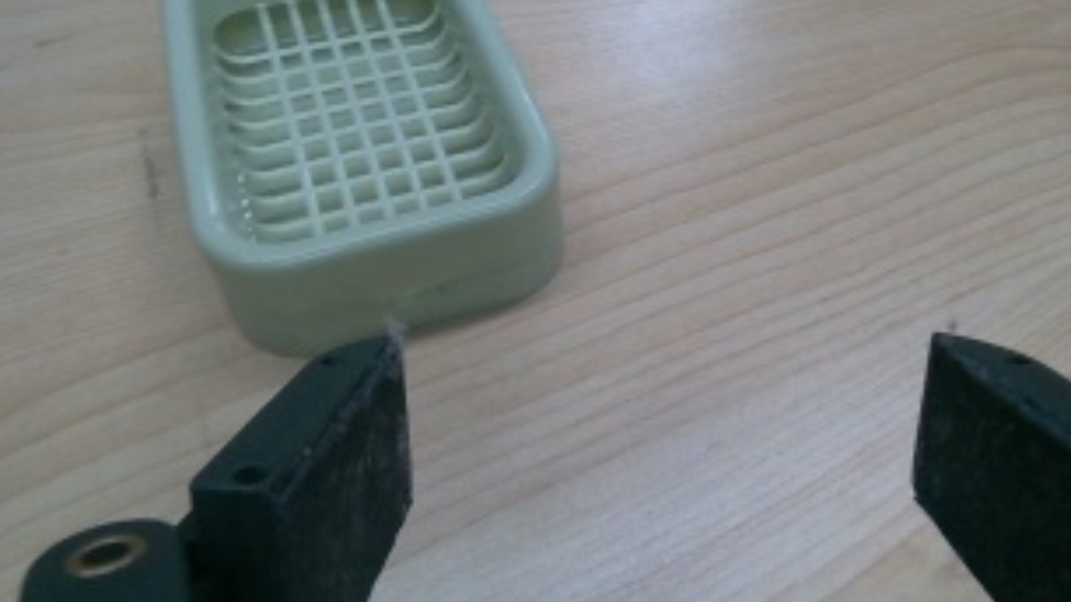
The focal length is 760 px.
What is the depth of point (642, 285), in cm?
20.1
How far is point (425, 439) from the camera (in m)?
0.17
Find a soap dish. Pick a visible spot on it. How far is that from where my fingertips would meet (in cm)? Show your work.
Where the fingertips would meet: pixel (649, 390), depth ≈ 11.4 cm
Soap dish: pixel (365, 141), depth ≈ 19.9 cm
Forward = object depth − fingertip depth = 19.9 − 11.4 = 8.5 cm
Right of the fingertips ≈ -6.7 cm
Down from the fingertips ≈ -5.9 cm
Total distance = √(forward² + right² + down²) = √(8.5² + (-6.7)² + (-5.9)²) = 12.3 cm
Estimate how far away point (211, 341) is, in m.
0.18
